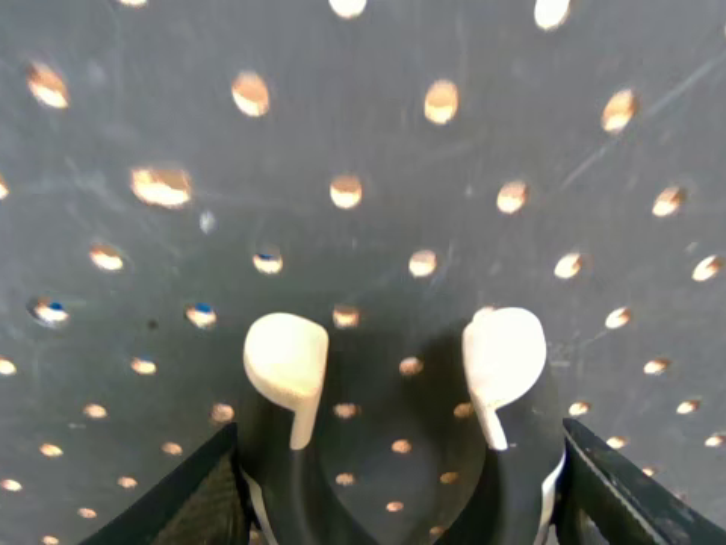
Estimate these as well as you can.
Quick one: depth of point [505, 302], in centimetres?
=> 9.3 cm
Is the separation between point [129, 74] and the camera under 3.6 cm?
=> No
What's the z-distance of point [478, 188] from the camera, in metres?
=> 0.082 m
